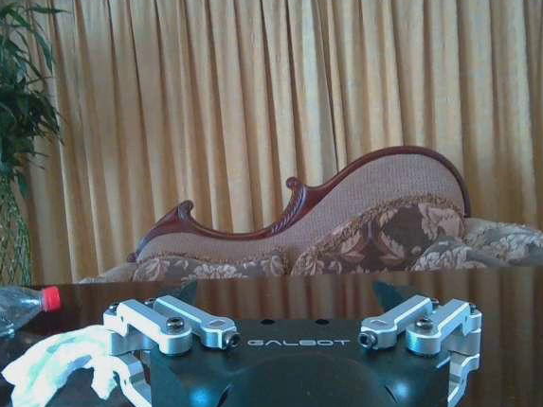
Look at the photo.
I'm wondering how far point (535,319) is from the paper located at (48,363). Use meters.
0.500 m.
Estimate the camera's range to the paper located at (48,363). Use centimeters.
33.8 cm.
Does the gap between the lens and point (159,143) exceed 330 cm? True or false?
False.
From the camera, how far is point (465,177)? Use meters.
2.207 m.
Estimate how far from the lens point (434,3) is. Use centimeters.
217.3 cm.
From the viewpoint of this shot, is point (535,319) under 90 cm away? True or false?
True.
